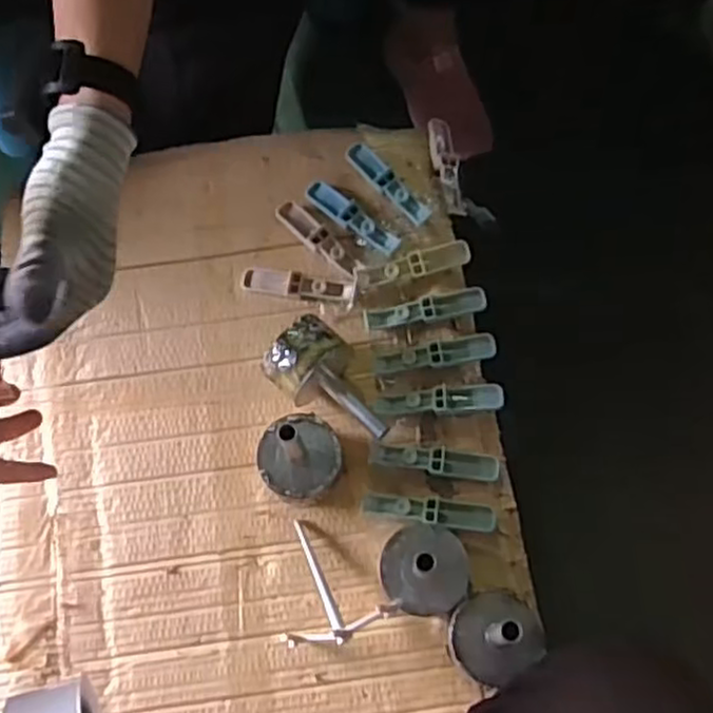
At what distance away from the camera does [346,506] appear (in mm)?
582

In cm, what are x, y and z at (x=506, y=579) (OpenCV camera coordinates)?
(11.4, 16.9, 56.4)

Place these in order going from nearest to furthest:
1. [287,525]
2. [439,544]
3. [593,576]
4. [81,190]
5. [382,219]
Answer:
1. [81,190]
2. [439,544]
3. [287,525]
4. [382,219]
5. [593,576]

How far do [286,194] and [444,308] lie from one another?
0.585ft

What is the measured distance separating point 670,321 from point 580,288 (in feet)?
1.27

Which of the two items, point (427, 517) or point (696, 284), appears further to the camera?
point (696, 284)

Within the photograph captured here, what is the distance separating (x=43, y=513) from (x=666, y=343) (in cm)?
119.7

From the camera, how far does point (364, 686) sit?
21.07 inches

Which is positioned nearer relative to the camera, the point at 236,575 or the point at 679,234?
the point at 236,575

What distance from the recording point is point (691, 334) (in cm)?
139.5

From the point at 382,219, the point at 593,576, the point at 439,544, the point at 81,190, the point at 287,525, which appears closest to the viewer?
the point at 81,190

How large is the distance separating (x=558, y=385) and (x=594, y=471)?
14.0 cm

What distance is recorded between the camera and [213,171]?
0.69 meters

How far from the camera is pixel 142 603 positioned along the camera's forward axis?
55.5 cm

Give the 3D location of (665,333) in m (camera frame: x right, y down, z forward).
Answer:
(0.589, -0.043, 1.418)

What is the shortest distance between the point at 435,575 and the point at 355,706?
112mm

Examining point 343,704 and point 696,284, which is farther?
point 696,284

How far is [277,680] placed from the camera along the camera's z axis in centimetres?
53.7

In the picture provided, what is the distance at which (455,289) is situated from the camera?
64.3cm

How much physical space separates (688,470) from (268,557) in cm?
126.2

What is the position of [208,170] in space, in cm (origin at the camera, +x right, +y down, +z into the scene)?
(-13.8, -17.4, 69.3)

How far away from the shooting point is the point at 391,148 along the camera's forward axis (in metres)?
0.70

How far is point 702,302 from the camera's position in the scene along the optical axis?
134.9 cm
